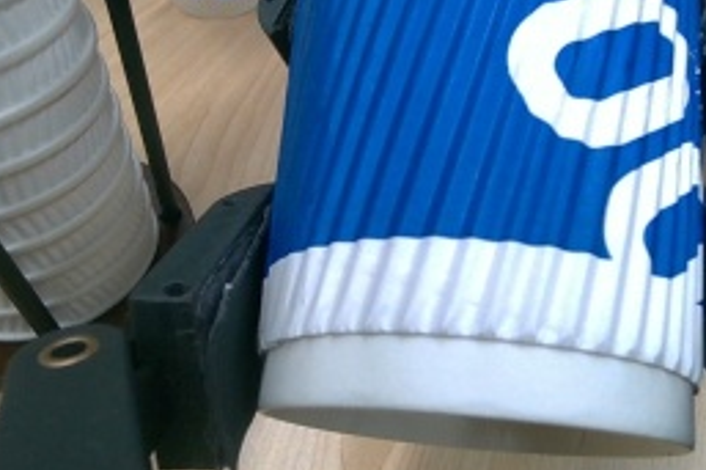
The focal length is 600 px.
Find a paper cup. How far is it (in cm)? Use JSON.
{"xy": [482, 309], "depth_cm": 6.0}
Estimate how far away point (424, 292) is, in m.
0.061
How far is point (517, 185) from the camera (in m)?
0.063
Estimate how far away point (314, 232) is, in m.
0.068
